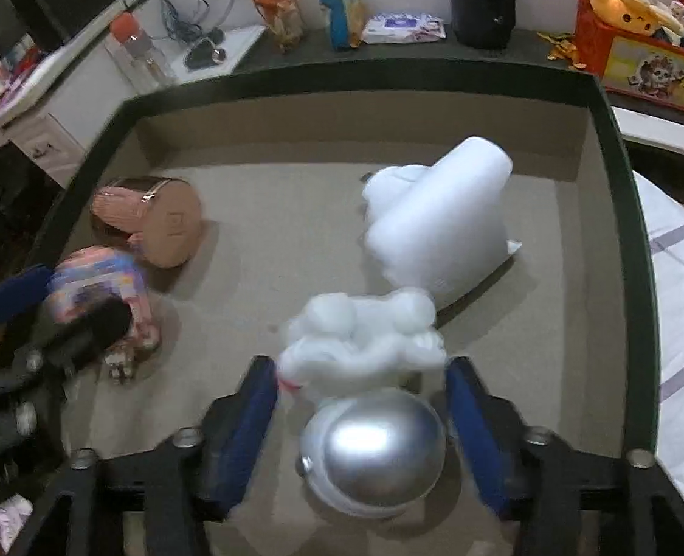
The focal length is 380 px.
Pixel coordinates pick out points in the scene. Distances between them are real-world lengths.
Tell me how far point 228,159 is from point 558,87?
0.191 meters

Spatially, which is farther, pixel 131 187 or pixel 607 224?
pixel 131 187

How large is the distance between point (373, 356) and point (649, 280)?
0.085m

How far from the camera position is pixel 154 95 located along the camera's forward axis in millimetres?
195

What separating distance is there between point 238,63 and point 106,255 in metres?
0.883

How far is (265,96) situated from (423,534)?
21.7 centimetres

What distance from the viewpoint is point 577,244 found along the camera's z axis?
14.3 centimetres

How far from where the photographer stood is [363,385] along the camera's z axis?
0.344 ft

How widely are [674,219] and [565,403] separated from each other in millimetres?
120

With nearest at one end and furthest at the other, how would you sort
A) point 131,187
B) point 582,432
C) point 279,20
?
1. point 582,432
2. point 131,187
3. point 279,20

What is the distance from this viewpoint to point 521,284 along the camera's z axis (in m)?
0.146

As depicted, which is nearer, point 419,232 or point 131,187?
point 419,232

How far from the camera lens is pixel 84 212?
0.192 meters

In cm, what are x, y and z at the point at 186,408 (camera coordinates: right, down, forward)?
(-7.3, 6.1, 15.8)

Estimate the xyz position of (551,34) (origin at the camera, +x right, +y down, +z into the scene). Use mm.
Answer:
(509, -601, 672)

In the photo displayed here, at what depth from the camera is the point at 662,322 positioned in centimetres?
12.0

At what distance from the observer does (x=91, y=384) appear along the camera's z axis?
0.177 metres

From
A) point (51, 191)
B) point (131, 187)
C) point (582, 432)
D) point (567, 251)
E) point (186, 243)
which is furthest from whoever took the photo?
point (51, 191)

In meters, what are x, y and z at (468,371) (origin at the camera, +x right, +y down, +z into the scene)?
(0.037, 0.028, 0.104)

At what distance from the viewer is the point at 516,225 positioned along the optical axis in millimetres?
158

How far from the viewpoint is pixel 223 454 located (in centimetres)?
7.3

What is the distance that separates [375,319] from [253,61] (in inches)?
38.17
